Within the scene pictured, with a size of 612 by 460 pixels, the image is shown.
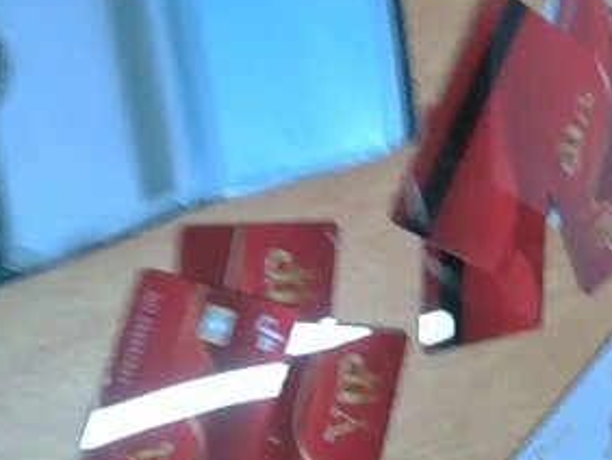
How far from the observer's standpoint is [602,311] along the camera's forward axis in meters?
0.336

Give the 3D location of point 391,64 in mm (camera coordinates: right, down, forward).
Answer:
(25, -49, 248)

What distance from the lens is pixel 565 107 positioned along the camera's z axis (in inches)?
11.91

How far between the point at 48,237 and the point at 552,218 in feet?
0.625

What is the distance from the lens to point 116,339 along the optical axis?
0.235m

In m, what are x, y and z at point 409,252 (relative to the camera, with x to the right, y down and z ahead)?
(0.034, 0.007, 0.282)

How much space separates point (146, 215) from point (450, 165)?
0.364 feet

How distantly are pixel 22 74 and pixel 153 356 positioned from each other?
0.300 feet

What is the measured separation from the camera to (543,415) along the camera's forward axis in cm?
33.1

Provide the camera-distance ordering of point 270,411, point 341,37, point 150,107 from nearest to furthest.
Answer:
point 150,107
point 341,37
point 270,411

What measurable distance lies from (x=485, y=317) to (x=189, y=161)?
0.435 feet

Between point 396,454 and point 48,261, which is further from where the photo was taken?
point 396,454

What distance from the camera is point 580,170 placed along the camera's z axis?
0.313 metres

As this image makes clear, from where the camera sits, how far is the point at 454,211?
0.941ft

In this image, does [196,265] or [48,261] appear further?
[196,265]

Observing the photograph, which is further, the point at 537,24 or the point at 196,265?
the point at 537,24

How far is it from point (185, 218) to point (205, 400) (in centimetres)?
5.6

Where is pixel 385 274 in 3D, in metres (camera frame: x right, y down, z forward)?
(0.026, 0.014, 0.278)

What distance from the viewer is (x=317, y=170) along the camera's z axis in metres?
0.244

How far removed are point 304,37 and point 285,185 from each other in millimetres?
45

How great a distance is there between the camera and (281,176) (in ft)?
0.783

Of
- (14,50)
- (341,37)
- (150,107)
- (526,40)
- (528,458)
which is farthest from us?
(528,458)

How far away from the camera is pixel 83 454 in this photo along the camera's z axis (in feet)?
0.775
